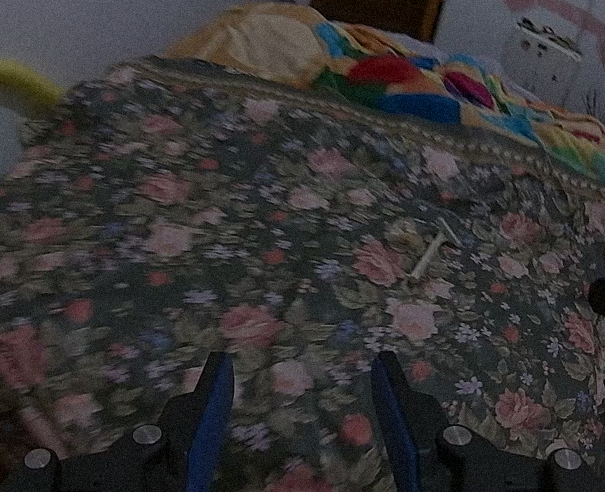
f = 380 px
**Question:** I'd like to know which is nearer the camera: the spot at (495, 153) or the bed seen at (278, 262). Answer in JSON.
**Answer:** {"estimate": "bed seen at (278, 262)"}

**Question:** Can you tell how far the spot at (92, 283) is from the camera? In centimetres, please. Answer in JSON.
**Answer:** {"estimate_cm": 32.6}

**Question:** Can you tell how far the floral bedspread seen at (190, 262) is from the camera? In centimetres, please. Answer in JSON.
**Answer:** {"estimate_cm": 37.9}

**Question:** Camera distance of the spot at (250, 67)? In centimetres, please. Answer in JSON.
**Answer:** {"estimate_cm": 61.9}

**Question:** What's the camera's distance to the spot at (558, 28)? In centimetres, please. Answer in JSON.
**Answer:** {"estimate_cm": 143.1}

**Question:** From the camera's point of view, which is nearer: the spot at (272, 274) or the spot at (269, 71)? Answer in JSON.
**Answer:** {"estimate": "spot at (272, 274)"}

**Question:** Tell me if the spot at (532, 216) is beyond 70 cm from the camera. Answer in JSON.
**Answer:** {"estimate": false}

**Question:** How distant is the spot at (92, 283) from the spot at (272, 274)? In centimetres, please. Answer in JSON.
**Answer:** {"estimate_cm": 17.9}

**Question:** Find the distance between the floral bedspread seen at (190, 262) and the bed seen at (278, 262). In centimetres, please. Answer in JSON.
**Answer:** {"estimate_cm": 9.0}

